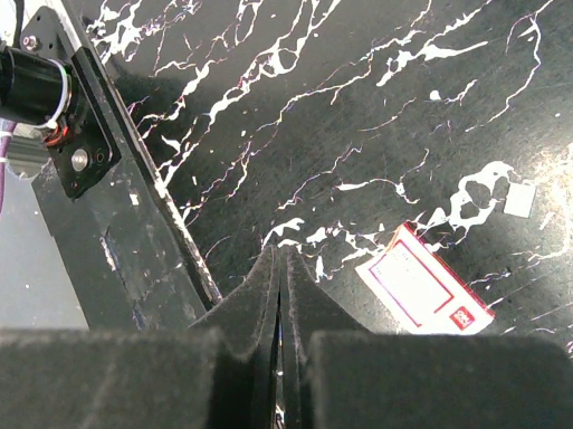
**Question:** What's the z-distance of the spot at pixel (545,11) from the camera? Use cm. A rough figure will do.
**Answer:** 23 centimetres

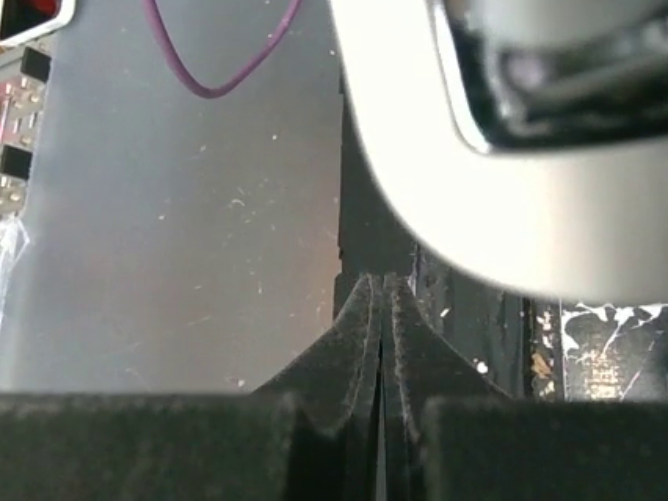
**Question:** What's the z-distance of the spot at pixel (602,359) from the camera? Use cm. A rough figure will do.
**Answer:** 29 centimetres

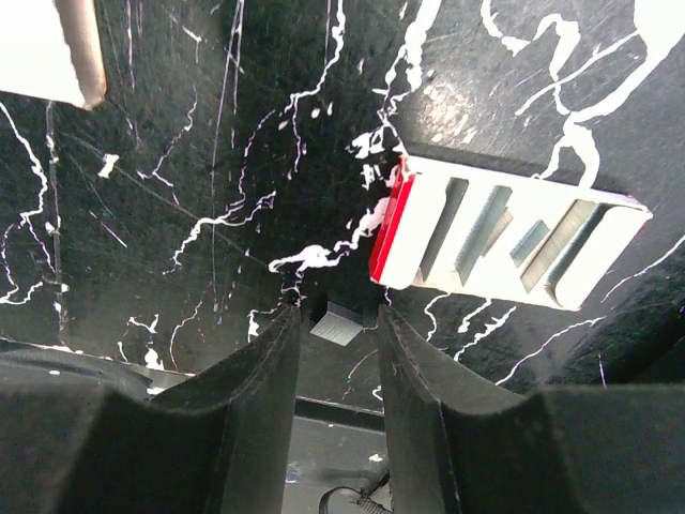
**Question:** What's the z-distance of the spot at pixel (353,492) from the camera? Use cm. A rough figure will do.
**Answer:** 25 centimetres

